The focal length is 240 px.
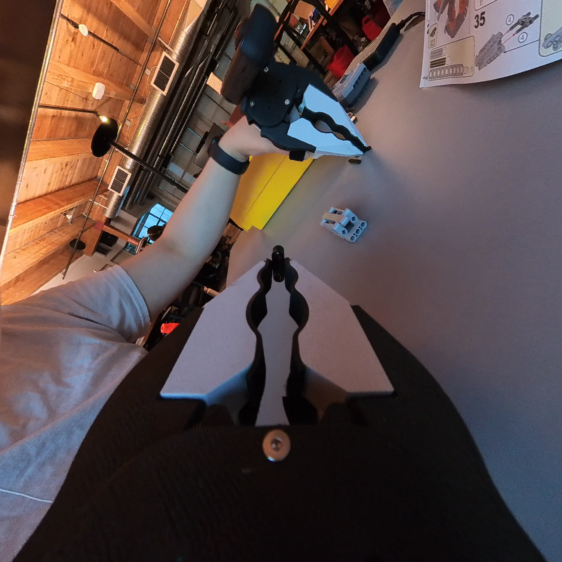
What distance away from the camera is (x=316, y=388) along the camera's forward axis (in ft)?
0.227

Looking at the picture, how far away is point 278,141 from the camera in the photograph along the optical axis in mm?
294

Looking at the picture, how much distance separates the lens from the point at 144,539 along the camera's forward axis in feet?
0.127

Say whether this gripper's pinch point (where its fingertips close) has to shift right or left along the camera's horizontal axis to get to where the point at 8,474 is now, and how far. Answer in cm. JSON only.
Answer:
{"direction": "left", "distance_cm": 25.5}

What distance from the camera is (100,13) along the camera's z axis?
3.584m

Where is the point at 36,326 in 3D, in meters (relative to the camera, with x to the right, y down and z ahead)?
(-0.344, 0.064, 0.332)

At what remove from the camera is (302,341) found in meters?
0.080

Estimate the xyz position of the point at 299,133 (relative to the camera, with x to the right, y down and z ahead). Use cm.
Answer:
(2.3, -18.3, 29.4)

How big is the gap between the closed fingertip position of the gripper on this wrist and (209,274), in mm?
3774

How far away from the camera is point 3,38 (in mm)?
1829

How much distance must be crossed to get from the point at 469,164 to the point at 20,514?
0.470 metres

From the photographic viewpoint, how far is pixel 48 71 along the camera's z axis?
3000 mm

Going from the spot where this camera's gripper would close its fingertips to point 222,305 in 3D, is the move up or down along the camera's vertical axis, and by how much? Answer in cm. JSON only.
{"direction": "down", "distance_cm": 2.3}

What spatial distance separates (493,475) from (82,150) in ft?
21.256

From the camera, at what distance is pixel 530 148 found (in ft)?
0.454

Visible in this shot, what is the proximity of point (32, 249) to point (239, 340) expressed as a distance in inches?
282.36

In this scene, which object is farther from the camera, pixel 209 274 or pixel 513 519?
pixel 209 274

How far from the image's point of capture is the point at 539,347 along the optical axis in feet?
0.320

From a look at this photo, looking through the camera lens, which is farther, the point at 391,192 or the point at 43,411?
the point at 43,411

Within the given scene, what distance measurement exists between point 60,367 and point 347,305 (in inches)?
15.42

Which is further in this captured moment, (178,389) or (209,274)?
(209,274)

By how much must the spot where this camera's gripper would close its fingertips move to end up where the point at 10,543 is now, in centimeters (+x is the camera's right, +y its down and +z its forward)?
(-22.6, 23.4, 4.5)

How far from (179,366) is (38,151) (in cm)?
567.1

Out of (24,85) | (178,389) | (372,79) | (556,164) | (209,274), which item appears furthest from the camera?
(209,274)

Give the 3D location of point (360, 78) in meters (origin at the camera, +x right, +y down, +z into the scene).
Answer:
(0.138, -0.352, 0.409)

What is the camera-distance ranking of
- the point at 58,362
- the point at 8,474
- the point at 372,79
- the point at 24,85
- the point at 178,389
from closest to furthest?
the point at 178,389, the point at 8,474, the point at 58,362, the point at 372,79, the point at 24,85

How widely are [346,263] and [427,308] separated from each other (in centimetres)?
9.7
